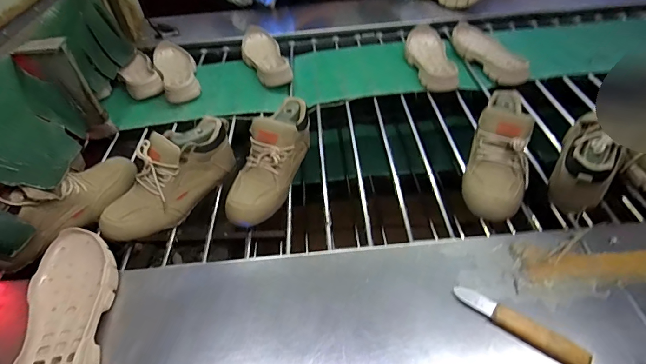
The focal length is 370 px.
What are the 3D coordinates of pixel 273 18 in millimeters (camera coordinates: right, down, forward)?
(-180, -587, 1318)

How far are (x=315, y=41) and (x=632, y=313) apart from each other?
1021 mm

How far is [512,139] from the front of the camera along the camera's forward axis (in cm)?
62.0

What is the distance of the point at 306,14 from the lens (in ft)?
4.529

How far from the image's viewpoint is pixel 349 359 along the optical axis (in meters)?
0.457

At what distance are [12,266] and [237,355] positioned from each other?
0.430 meters

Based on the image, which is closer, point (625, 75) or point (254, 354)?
point (254, 354)

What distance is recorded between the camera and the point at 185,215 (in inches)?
26.53

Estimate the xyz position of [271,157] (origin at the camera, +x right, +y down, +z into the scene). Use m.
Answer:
(-0.092, -0.044, 0.645)

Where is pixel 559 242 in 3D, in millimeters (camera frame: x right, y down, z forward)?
(358, 91, 553)

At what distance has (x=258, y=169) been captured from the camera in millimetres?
664

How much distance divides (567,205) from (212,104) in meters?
0.812

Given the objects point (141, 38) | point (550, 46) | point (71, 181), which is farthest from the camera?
point (141, 38)

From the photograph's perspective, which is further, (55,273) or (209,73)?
(209,73)

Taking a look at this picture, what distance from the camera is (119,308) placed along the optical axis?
53.1 cm

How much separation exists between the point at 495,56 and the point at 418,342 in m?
0.839

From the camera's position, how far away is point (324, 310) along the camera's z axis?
50.2 cm

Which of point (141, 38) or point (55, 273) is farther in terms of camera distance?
point (141, 38)

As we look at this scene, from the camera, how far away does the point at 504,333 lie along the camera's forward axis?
46.9cm

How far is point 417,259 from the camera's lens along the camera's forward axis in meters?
0.554

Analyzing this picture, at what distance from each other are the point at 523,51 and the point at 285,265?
931 mm

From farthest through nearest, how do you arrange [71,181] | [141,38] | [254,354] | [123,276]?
[141,38], [71,181], [123,276], [254,354]

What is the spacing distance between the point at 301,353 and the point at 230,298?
0.128m
